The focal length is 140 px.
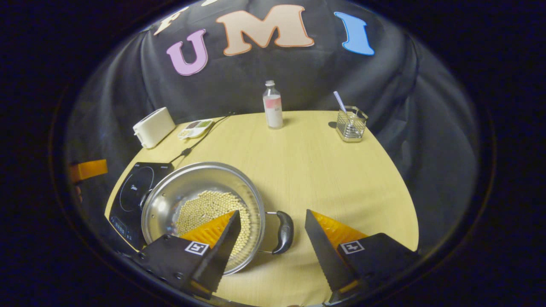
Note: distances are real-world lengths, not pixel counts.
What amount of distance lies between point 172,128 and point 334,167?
0.83 m

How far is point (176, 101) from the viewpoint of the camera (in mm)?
599

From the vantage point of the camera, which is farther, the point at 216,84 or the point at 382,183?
the point at 216,84

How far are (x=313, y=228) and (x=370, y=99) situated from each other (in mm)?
708

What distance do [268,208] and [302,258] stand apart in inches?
5.28

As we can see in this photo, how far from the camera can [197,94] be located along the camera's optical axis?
580 millimetres

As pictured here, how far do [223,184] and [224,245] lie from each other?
0.20m

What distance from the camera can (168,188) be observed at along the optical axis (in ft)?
0.79

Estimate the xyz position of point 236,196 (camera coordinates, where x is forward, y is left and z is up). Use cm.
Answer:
(26.4, 7.6, -9.2)

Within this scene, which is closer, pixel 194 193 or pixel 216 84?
pixel 194 193

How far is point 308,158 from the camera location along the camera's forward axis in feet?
1.21

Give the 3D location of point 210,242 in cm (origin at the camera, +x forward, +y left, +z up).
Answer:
(7.6, 4.8, -7.3)

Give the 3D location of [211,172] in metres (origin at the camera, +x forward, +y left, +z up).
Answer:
(0.262, 0.128, -0.036)

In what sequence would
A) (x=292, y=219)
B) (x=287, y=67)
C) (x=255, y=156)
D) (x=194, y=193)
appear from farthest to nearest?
(x=287, y=67) > (x=255, y=156) > (x=194, y=193) > (x=292, y=219)

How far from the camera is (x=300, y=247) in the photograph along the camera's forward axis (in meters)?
0.19

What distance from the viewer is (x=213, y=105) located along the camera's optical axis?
0.64 meters

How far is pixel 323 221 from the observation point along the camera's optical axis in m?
0.11

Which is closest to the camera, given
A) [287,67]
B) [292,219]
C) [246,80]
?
[292,219]

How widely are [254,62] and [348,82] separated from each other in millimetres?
429

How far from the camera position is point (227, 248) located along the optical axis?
86 millimetres

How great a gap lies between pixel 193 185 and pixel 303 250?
0.900ft

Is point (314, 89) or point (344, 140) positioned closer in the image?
point (344, 140)

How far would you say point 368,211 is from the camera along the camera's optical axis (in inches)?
8.60
